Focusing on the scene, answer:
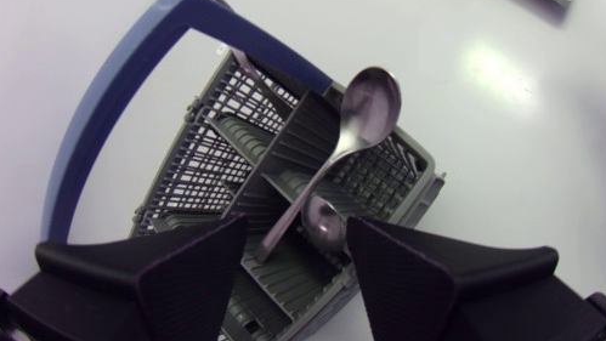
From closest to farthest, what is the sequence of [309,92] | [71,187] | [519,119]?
[71,187], [309,92], [519,119]

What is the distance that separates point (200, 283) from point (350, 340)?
212 millimetres

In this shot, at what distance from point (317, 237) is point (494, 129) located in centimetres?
17.6

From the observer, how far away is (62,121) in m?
0.453

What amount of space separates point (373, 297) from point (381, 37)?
24.6cm

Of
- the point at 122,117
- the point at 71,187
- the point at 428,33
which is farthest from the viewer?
the point at 122,117

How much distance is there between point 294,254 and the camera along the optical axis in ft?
0.682

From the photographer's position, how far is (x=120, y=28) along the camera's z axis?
43.0 cm

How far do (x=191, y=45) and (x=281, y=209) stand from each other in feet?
1.149

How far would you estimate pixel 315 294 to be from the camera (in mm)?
174

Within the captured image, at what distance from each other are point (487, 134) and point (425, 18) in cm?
13.1

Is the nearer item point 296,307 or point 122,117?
point 296,307

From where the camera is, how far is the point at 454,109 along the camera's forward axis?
209mm

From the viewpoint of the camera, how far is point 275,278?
0.534 feet

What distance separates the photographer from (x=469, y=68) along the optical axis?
0.205 m

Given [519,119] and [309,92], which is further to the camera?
[519,119]

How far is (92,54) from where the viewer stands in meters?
0.420

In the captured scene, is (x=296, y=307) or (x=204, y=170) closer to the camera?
(x=296, y=307)

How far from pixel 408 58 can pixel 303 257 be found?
20.2 centimetres

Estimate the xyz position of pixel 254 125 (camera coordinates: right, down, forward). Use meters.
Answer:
(-0.040, -0.037, 0.221)

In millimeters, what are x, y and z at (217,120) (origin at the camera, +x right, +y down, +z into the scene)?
(-63, -36, 194)

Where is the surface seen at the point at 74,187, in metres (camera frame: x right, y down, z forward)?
(-0.073, 0.007, 0.066)

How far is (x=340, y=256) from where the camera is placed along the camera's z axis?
0.753ft
